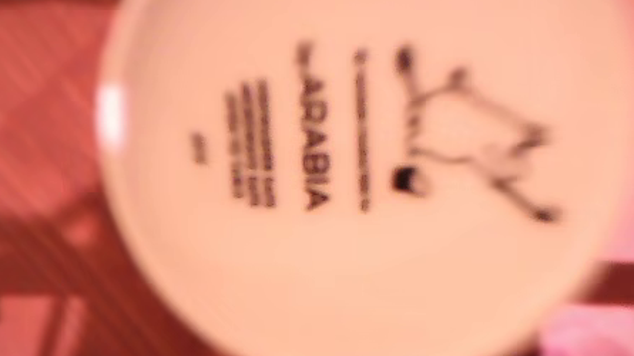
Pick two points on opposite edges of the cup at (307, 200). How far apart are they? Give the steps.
True size ~ 6.8 cm
Edge pixels: (108, 200), (623, 200)
Apparent size = 623 - 108 = 515 px
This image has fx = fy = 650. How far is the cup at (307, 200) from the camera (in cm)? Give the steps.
Depth = focal length * true size / apparent size = 650 * 6.8 / 515 = 8.6 cm
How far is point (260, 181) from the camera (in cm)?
8.7
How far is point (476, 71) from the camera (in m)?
0.082
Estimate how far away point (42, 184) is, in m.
0.171
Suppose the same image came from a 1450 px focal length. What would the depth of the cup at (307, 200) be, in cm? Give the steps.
Depth = focal length * true size / apparent size = 1450 * 6.8 / 515 = 19.1 cm
